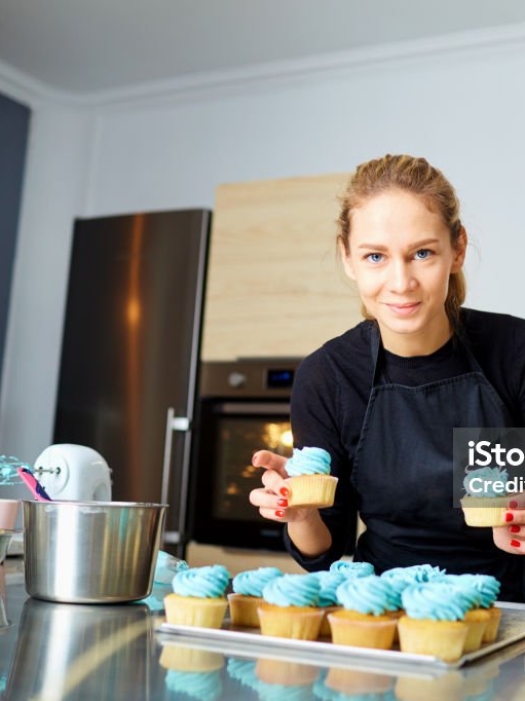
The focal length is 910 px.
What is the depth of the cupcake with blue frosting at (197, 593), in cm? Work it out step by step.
Edges: (163, 603), (228, 603)
Physical span: about 6.9 cm
Span in the image = 228 - 163 = 65 px
Distance = focal length * physical span / span in the image = 910 * 6.9 / 65 = 96.6 cm
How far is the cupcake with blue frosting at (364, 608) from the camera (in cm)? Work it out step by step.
Edges: (371, 575), (371, 649)
Physical span: about 7.3 cm
Span in the image = 649 - 575 = 74 px
Distance = focal length * physical span / span in the image = 910 * 7.3 / 74 = 89.8 cm
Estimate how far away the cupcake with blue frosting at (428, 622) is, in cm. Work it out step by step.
Edges: (442, 583), (442, 661)
Physical span: about 7.4 cm
Span in the image = 661 - 583 = 78 px
Distance = focal length * physical span / span in the image = 910 * 7.4 / 78 = 86.3 cm
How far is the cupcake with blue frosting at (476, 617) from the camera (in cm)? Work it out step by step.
Edges: (450, 574), (476, 650)
Physical span: about 8.2 cm
Span in the image = sqrt((476 - 450)^2 + (650 - 574)^2) = 80 px
Distance = focal length * physical span / span in the image = 910 * 8.2 / 80 = 93.3 cm
